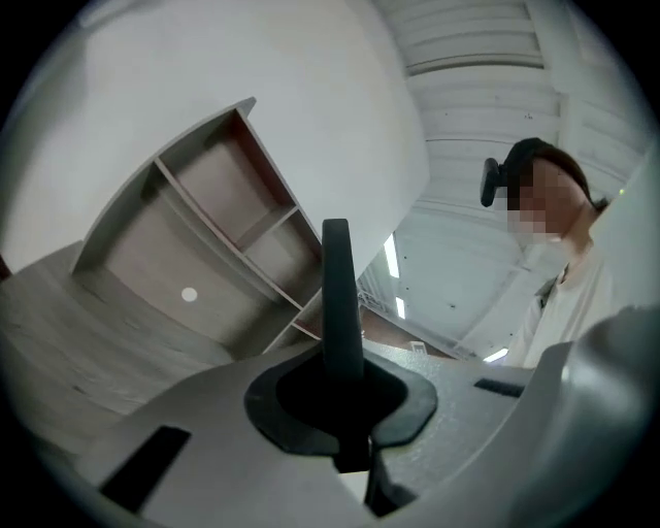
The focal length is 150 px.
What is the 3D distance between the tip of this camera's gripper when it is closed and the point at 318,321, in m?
0.738

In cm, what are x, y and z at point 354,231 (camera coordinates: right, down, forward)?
(12.7, -18.1, 87.0)

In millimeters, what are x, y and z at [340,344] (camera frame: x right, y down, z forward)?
(5, 47, 83)

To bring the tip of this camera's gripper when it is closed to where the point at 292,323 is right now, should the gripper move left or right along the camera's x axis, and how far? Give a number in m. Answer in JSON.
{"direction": "left", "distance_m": 0.155}

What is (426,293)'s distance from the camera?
337.5 centimetres

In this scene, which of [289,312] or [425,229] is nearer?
[289,312]

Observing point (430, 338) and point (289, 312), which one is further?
point (430, 338)

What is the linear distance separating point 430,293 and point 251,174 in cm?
394.9

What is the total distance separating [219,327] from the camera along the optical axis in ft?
1.623

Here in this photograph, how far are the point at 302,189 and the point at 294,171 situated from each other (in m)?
0.075

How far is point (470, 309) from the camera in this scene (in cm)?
264.0

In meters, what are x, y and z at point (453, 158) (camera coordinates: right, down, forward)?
(1.263, -1.096, 1.195)

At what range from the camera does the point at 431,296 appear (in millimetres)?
3311

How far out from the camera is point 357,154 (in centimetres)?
69.7

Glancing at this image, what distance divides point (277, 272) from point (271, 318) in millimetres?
185

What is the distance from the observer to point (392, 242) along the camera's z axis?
245.1cm

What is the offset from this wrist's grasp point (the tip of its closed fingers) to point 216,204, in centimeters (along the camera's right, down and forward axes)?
(-35.1, -22.7, 27.4)

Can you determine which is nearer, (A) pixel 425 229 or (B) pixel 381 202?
(B) pixel 381 202

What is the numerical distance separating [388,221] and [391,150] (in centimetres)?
50.3

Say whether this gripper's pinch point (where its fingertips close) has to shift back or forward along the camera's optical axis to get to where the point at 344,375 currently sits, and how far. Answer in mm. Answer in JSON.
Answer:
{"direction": "back", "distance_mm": 31}

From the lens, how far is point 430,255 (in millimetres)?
2481

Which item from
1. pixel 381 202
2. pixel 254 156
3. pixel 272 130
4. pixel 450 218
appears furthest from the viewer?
pixel 450 218

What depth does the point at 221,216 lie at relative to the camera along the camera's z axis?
1.332 feet

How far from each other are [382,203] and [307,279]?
0.723 m

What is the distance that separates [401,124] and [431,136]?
64.6cm

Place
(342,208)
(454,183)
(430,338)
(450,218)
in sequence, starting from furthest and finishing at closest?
(430,338)
(450,218)
(454,183)
(342,208)

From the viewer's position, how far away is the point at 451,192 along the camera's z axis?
58.95 inches
